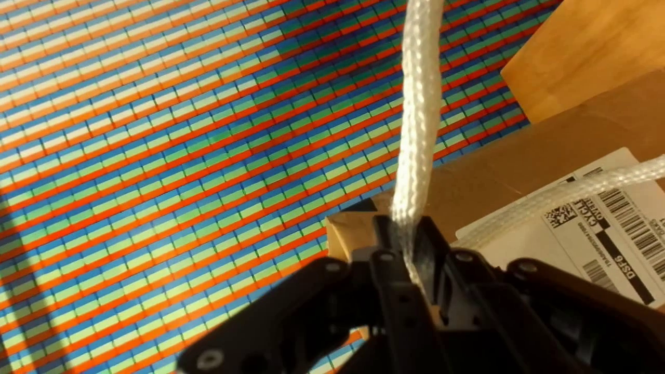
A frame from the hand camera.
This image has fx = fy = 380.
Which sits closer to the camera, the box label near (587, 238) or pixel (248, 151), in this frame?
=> box label near (587, 238)
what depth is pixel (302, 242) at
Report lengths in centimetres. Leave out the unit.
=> 71.5
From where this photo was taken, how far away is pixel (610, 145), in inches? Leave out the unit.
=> 11.9
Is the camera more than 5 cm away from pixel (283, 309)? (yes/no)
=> yes
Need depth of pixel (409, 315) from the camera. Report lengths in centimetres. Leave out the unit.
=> 9.1
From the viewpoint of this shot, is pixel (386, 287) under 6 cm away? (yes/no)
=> no
